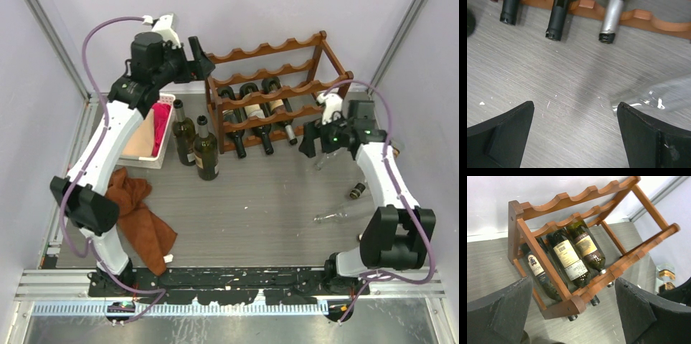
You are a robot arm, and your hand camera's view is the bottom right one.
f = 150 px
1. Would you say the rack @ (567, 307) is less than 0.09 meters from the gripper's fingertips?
No.
